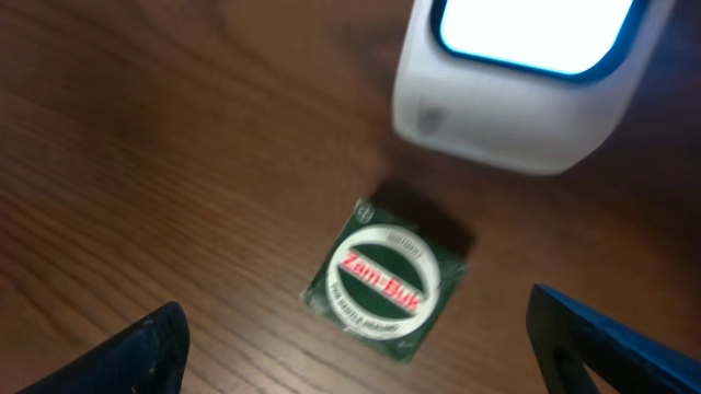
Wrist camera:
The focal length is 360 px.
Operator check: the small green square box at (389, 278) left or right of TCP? I'm going with right.
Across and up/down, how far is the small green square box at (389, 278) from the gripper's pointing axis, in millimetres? The gripper should go 20 millimetres right and 39 millimetres down.
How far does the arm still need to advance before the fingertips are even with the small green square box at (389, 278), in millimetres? 71 millimetres forward.
